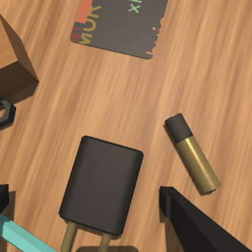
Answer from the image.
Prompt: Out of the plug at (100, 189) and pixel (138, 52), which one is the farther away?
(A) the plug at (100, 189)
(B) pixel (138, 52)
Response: (B)

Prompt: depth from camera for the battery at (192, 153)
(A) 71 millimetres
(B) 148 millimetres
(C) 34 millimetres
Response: (B)

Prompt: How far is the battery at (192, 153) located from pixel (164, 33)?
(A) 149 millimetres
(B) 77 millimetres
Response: (B)

